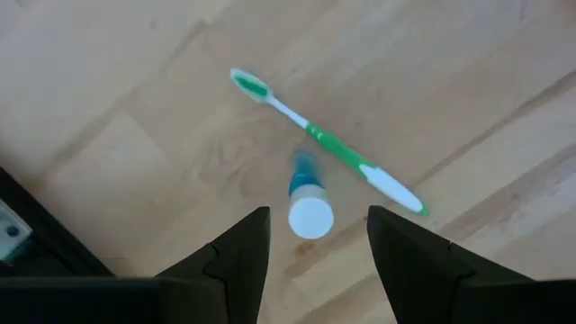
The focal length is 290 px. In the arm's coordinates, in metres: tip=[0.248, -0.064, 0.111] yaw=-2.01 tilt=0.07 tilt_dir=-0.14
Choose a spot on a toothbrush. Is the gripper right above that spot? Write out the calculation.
Toothbrush: at (250, 85)
Spot straight below the gripper: (307, 148)
Gap right in the picture ≈ -0.039 m
Gap up in the picture ≈ 0.046 m
Picture right, in the arm's axes = (cos(yaw), sin(yaw)) = (cos(-2.01), sin(-2.01)) = (-0.425, -0.905)
Picture up, in the arm's axes = (-sin(yaw), cos(yaw)) = (0.905, -0.425)
Move = gap right × picture right + gap up × picture up = -0.039 × (-0.425, -0.905) + 0.046 × (0.905, -0.425) = (0.058, 0.016) m
Target = tip + move = (0.248, -0.064) + (0.058, 0.016) = (0.306, -0.048) m
Length of the move = √(0.058² + 0.016²) = 0.060 m
Lined up (within 0.02 m)? 0.060 ≥ 0.02, so no
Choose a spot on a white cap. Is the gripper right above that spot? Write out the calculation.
White cap: at (310, 216)
Spot straight below the gripper: (307, 148)
Gap right in the picture ≈ -0.001 m
Gap up in the picture ≈ -0.015 m
Picture right, in the arm's axes = (cos(yaw), sin(yaw)) = (cos(-2.01), sin(-2.01)) = (-0.425, -0.905)
Picture up, in the arm's axes = (-sin(yaw), cos(yaw)) = (0.905, -0.425)
Move = gap right × picture right + gap up × picture up = -0.001 × (-0.425, -0.905) + (-0.015) × (0.905, -0.425) = (-0.013, 0.007) m
Target = tip + move = (0.248, -0.064) + (-0.013, 0.007) = (0.235, -0.057) m
Length of the move = √((-0.013)² + 0.007²) = 0.015 m
Lined up (within 0.02 m)? 0.015 < 0.02, so yes
